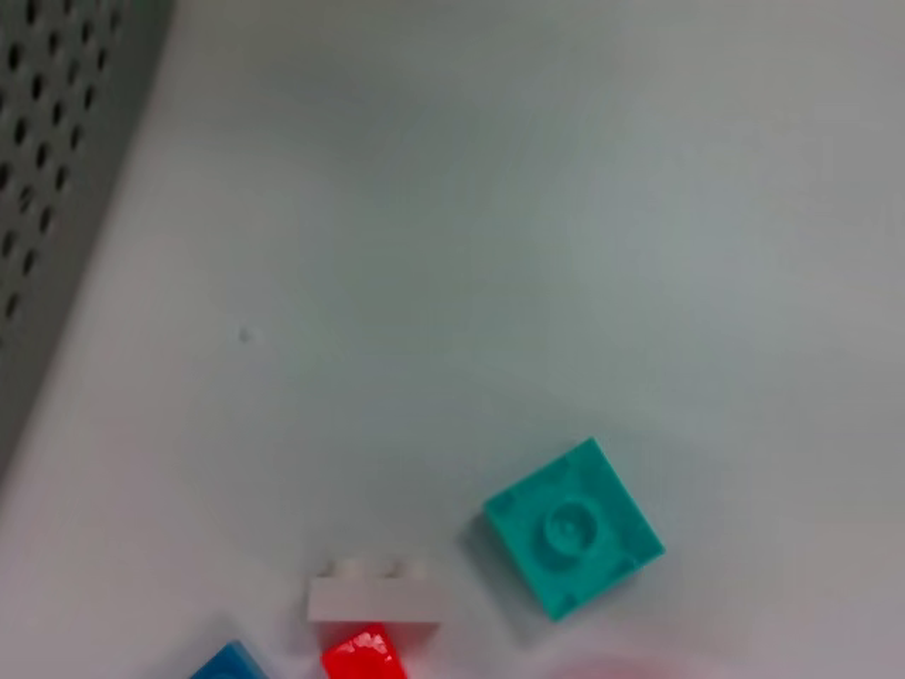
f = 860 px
**Question:** Sweeping your gaze from the left side of the picture, which of the teal block at (x=570, y=524) or the red block at (x=369, y=657) would you notice later? Format: JSON
**Answer:** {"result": "the teal block"}

**Question:** In a frame centered on the red block at (x=369, y=657) with image x pointing right, is the x coordinate of the teal block at (x=570, y=524) positive or negative? Format: JSON
**Answer:** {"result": "positive"}

**Question:** In a y-up frame laid over the photo, is the y component of the offset vector from the red block at (x=369, y=657) toward the teal block at (x=570, y=524) positive or negative? Format: JSON
**Answer:** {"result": "positive"}

